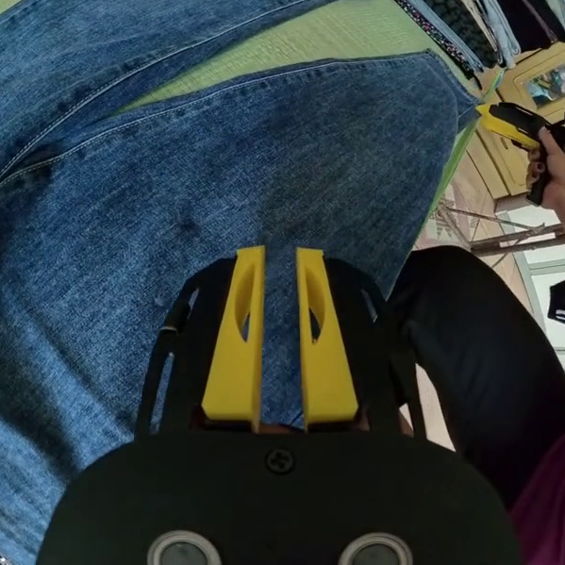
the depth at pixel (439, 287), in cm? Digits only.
33.7
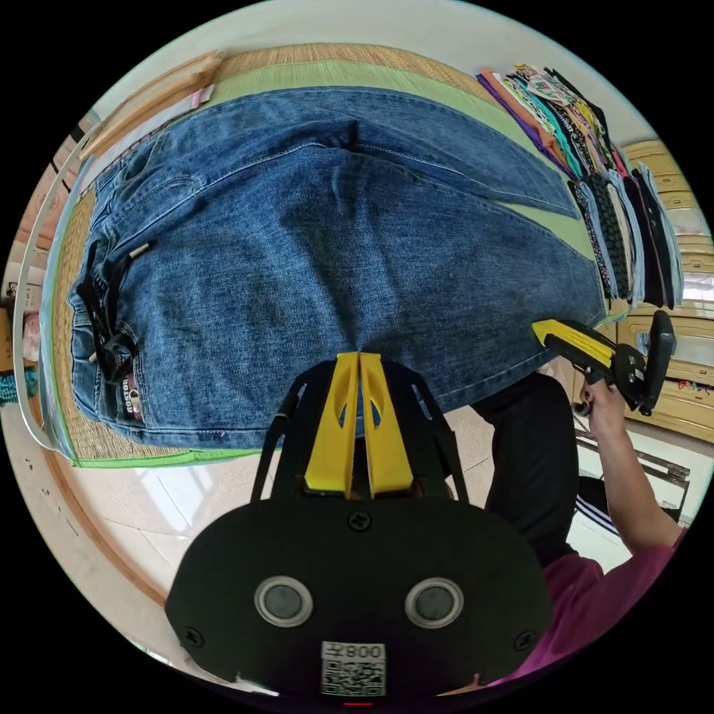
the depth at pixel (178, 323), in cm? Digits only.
14.5
